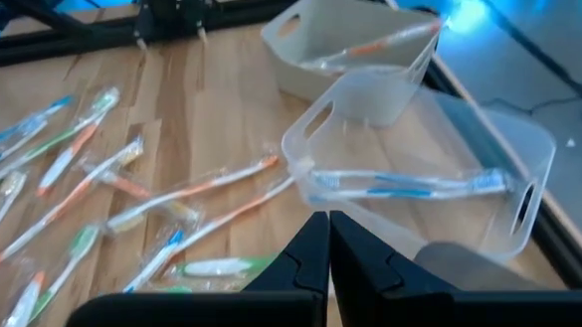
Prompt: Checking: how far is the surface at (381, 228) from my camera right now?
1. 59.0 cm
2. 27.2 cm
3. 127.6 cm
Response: 2

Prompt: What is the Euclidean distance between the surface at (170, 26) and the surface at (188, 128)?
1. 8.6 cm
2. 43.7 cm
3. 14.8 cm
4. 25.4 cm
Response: 4

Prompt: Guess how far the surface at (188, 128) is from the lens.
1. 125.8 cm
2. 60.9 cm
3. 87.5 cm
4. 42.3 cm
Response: 4

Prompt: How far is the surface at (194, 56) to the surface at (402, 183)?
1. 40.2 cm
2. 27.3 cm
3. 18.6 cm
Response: 1

